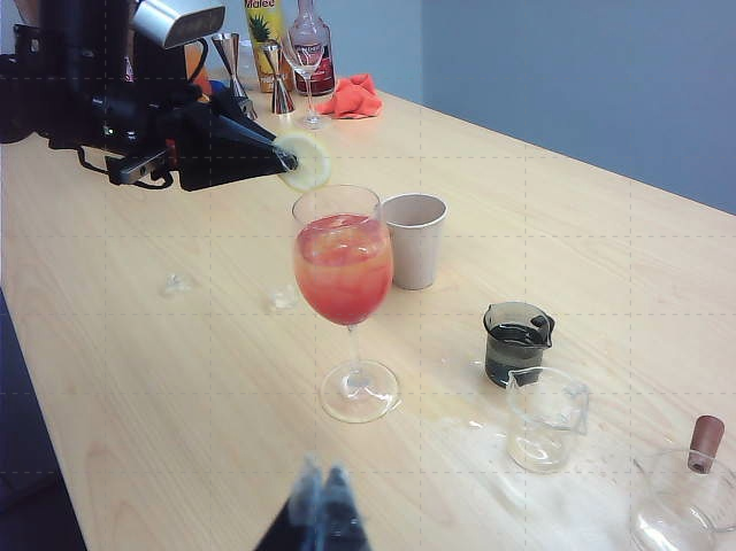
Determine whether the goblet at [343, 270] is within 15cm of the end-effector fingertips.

No.

